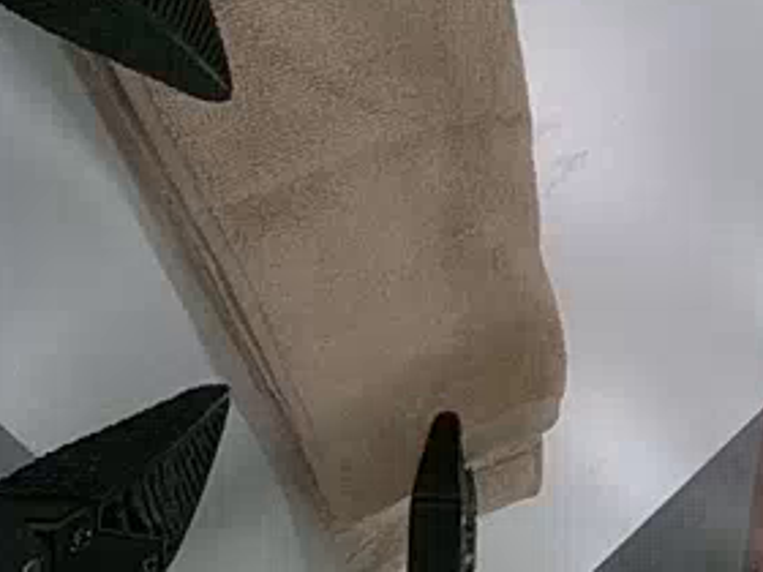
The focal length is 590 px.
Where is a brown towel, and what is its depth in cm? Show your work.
Location: (388, 216)
Edges: (165, 262), (537, 210)
Span in the image = sqrt((537 - 165)^2 + (262 - 210)^2) = 376 px
Actual span: about 18.6 cm
Depth = focal length * actual span / span in the image = 590 * 18.6 / 376 = 29.2 cm
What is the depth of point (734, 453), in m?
3.26
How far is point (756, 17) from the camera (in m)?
0.42
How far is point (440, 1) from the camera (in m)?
0.25
